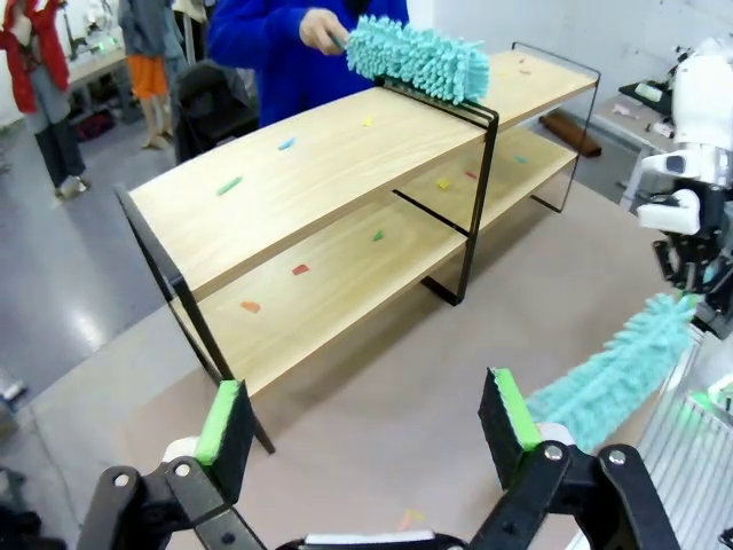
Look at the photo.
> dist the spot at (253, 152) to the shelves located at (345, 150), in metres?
The spot at (253, 152) and the shelves located at (345, 150) are 0.106 m apart.
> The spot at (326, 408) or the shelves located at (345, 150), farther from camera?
When the spot at (326, 408) and the shelves located at (345, 150) are compared by camera distance, the farther is the spot at (326, 408).
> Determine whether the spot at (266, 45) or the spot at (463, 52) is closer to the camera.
In the depth comparison of the spot at (266, 45) and the spot at (463, 52), the closer one is the spot at (463, 52).
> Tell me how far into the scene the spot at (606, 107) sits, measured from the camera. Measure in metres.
The depth of the spot at (606, 107) is 1.591 m.
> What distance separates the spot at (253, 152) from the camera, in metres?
Measured from the camera, the spot at (253, 152) is 0.449 m away.
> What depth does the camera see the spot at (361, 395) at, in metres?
The spot at (361, 395) appears at a camera distance of 0.618 m.
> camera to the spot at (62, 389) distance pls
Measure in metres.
Looking through the camera, the spot at (62, 389) is about 1.507 m away.
